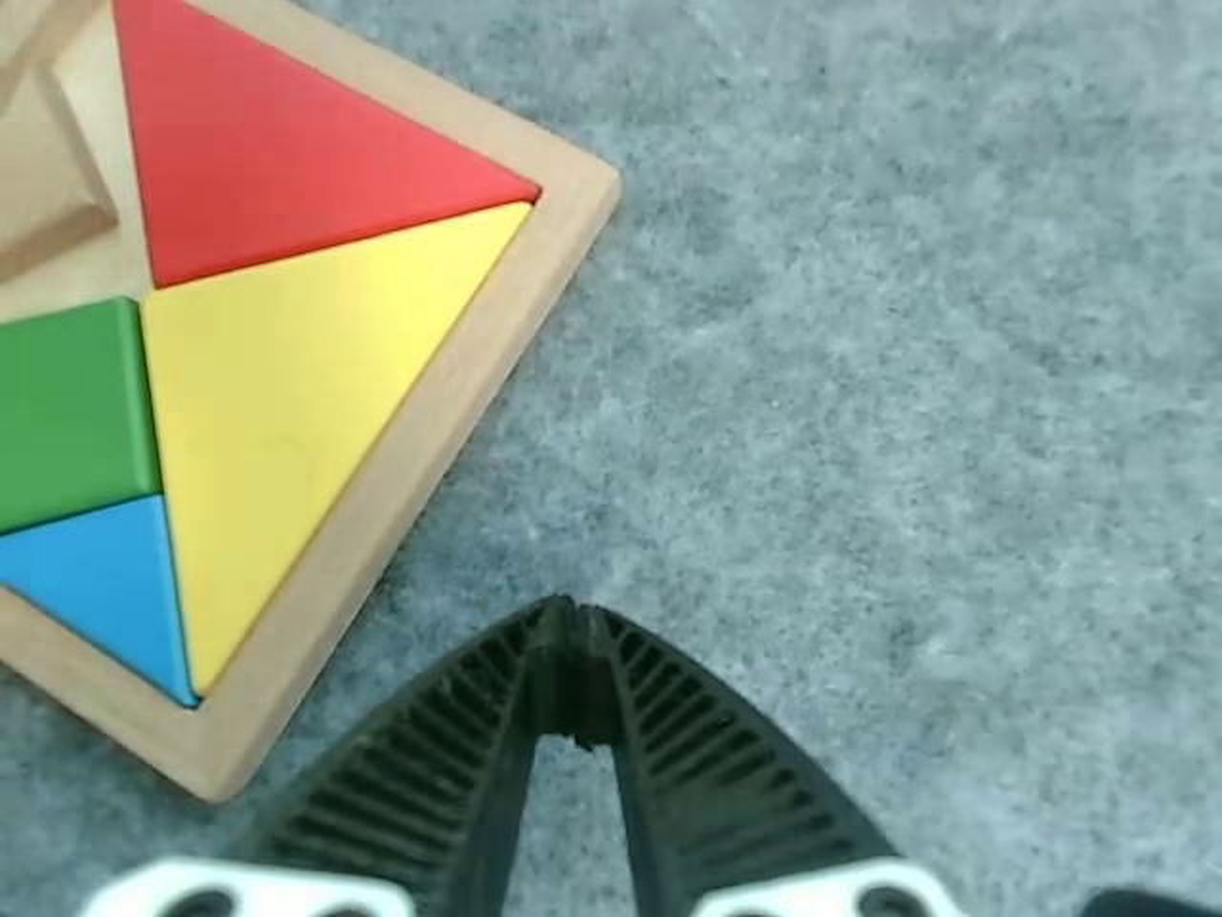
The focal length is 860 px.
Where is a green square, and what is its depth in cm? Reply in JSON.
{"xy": [79, 440], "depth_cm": 14.0}
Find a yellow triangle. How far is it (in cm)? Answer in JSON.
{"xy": [287, 362], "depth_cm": 14.3}
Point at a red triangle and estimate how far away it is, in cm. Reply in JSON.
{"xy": [270, 161], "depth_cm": 15.2}
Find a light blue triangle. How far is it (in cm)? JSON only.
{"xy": [96, 568], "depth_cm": 13.6}
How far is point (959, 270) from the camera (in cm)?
15.3
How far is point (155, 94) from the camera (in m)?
0.16
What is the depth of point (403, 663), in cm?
14.0
